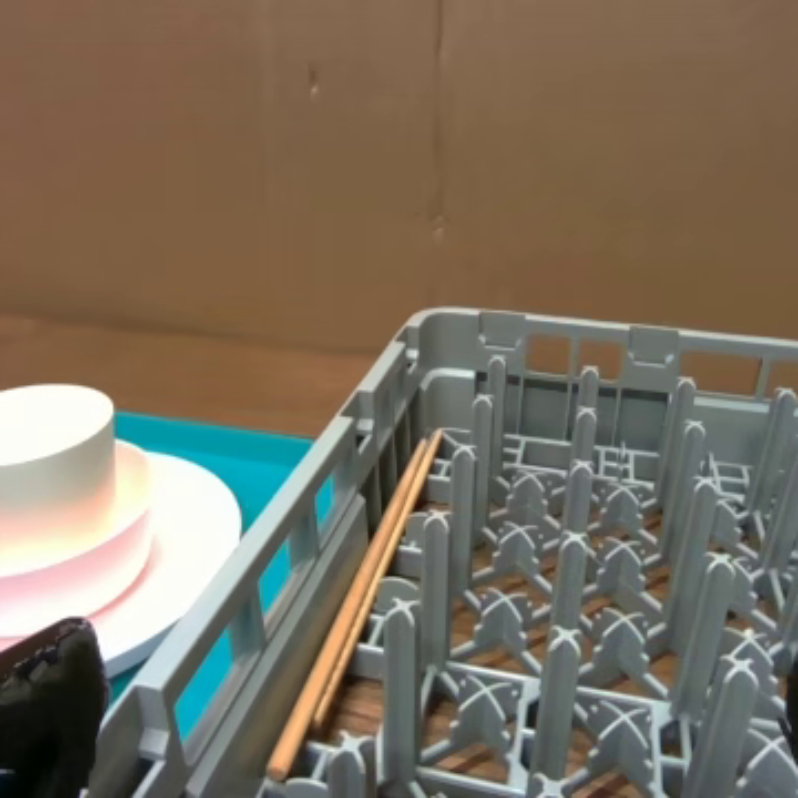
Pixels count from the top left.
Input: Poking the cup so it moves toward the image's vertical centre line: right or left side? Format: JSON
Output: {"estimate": "left"}
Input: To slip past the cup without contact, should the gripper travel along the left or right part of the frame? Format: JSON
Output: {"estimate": "right"}
